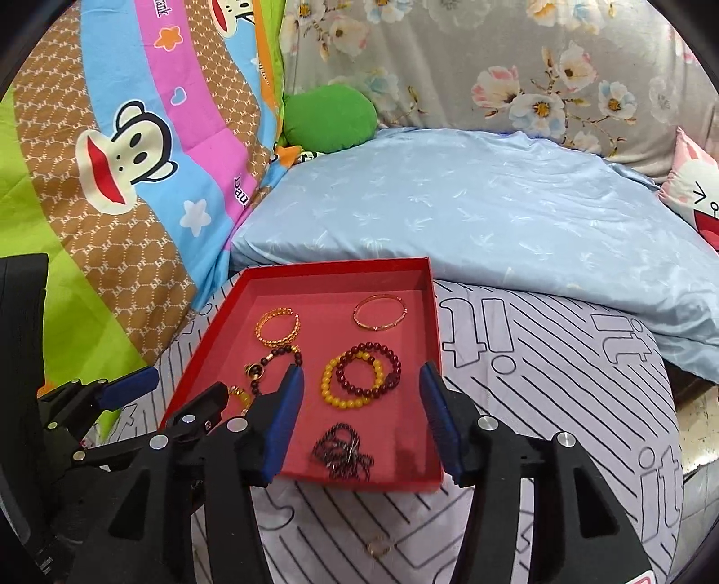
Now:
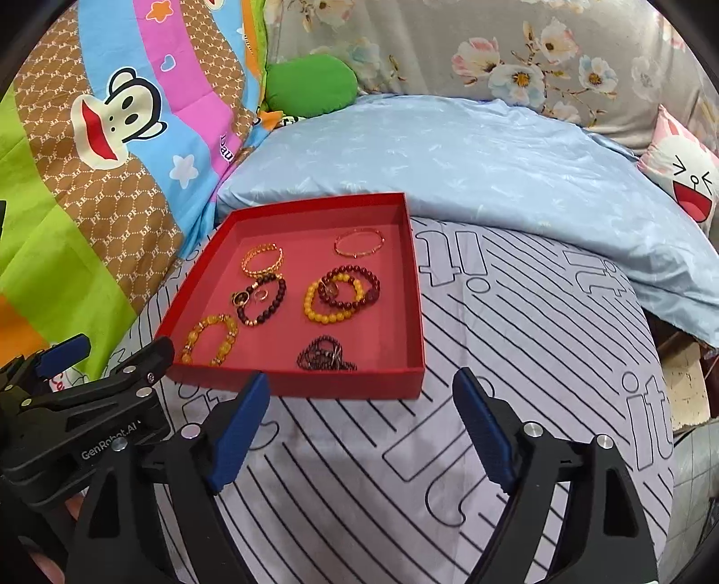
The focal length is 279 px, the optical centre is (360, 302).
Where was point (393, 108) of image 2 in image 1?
[414, 144]
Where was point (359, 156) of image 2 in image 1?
[380, 205]
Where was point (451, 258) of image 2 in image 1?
[476, 333]
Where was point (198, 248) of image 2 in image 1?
[212, 301]
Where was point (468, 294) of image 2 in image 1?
[492, 377]
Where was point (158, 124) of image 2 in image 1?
[169, 164]
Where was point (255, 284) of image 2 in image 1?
[270, 355]
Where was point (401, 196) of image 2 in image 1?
[426, 261]
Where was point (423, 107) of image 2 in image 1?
[445, 142]
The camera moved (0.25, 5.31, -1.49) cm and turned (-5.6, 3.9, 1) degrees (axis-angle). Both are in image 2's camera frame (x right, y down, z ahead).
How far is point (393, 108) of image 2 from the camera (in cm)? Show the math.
Match in image 1: (414, 144)
Lens distortion: too large to triangulate
Depth by eye ≈ 75.0 cm
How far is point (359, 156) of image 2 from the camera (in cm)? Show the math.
Match in image 1: (380, 205)
Lens distortion: too large to triangulate
Depth by eye ≈ 45.4 cm
